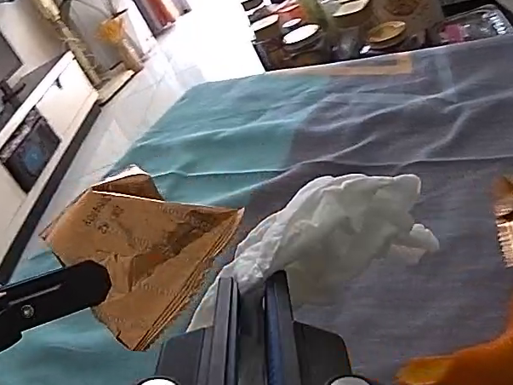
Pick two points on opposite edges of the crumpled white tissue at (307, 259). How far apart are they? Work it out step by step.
True span ≈ 2.5 cm
Endpoints: (285, 207), (324, 299)
Span in pixels = sqrt((324 - 285)^2 + (299 - 207)^2) = 100 px
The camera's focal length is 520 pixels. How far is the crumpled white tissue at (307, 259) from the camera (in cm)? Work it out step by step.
Depth = focal length * true span / span in pixels = 520 * 2.5 / 100 = 13.0 cm
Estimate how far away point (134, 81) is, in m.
3.23
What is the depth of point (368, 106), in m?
0.35
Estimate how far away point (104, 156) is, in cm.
250.3
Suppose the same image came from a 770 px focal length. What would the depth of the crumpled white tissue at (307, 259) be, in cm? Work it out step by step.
Depth = focal length * true span / span in pixels = 770 * 2.5 / 100 = 19.2 cm
